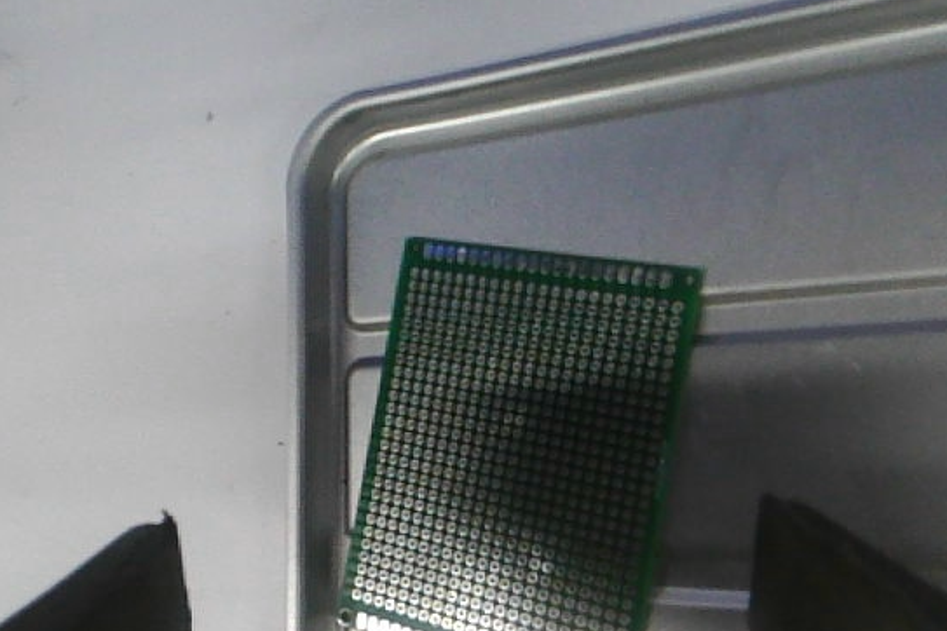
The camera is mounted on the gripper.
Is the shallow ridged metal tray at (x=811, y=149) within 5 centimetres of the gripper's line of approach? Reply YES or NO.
NO
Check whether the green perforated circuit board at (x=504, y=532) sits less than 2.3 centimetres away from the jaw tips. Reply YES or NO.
NO
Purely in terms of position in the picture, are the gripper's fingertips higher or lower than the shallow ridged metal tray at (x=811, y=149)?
lower
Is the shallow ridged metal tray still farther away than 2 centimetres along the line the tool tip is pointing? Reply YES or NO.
YES
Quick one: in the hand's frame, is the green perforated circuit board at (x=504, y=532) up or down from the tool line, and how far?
down: 2.1 centimetres
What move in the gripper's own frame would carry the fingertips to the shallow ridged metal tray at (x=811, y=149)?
right: 5.9 centimetres / up: 5.0 centimetres / forward: 5.5 centimetres
